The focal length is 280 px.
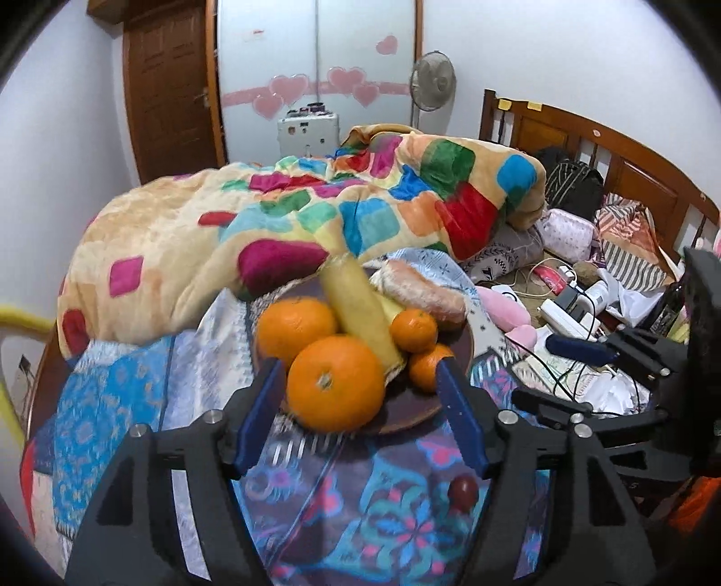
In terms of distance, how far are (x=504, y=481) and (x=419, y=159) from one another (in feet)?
2.423

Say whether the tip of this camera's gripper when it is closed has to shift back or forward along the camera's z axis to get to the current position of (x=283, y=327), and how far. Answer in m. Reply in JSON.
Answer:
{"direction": "forward", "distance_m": 0.062}

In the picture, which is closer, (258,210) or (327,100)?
(258,210)

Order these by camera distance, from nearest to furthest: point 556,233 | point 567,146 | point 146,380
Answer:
1. point 146,380
2. point 556,233
3. point 567,146

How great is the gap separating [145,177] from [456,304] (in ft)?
9.308

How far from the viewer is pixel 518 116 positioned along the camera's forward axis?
1060mm

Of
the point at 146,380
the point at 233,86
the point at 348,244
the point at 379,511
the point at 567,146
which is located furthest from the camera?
the point at 233,86

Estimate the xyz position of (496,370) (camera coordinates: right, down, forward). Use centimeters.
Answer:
(12.2, 7.2, 22.2)

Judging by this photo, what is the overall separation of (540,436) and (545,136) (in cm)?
146.3

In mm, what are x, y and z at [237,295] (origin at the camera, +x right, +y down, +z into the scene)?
(-194, 7, 406)

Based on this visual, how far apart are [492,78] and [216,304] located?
1.759m

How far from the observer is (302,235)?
487 millimetres

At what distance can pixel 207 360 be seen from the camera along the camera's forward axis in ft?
0.723

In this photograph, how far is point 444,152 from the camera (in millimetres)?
602

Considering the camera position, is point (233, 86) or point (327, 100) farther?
point (327, 100)

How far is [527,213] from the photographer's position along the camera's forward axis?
2.007 ft

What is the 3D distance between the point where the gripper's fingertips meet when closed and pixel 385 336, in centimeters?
7.3

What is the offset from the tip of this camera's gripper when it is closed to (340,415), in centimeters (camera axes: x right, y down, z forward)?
(-1.2, 3.8, 1.9)

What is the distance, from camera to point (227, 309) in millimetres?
301

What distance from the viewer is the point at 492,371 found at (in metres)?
0.222

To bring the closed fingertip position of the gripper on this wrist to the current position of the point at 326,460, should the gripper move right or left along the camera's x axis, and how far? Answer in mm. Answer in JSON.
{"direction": "left", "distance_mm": 25}

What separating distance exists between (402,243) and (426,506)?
0.440 meters

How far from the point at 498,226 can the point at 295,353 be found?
52.5 cm

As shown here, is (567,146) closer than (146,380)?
No

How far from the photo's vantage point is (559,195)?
767 mm

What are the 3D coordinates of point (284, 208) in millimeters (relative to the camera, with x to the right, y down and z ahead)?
(-175, -186, 592)

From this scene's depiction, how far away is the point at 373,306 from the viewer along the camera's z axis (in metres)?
0.212
